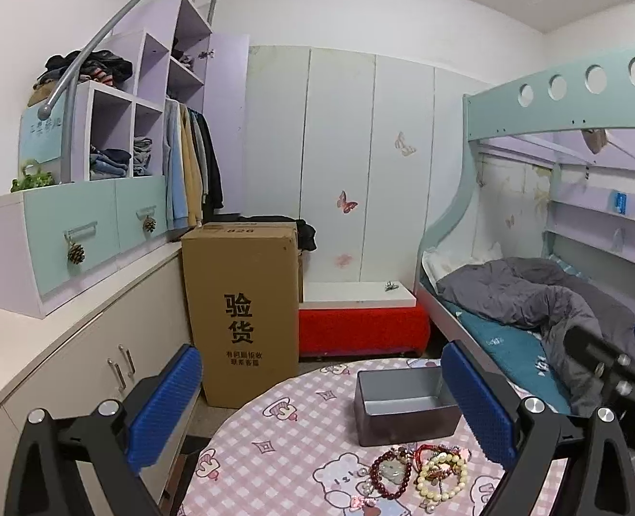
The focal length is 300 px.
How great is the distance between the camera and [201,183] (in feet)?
4.177

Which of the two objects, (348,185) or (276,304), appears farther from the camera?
(348,185)

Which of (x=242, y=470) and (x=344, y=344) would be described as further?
(x=344, y=344)

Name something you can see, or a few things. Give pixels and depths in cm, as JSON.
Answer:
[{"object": "bench", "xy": [272, 503], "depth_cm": 25.0}]

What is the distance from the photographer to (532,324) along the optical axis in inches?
43.19

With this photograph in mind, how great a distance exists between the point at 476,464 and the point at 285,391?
0.320 m

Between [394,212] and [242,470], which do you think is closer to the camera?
[242,470]

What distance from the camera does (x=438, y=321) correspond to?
5.026ft

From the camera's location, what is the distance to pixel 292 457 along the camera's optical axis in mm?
323

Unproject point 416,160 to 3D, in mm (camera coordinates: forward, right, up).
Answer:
(1693, 604, 601)

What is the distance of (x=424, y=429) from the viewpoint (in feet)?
1.097

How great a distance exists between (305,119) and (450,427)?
165.6cm

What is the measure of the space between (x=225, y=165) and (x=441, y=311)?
1.434m

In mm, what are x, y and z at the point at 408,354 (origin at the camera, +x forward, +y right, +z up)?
(1689, 550, -587)

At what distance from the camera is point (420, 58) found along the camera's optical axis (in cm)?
152.3

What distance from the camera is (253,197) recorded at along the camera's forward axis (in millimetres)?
1704

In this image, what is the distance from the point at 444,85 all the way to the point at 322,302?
61.76 inches

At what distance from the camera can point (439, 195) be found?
175.6 cm
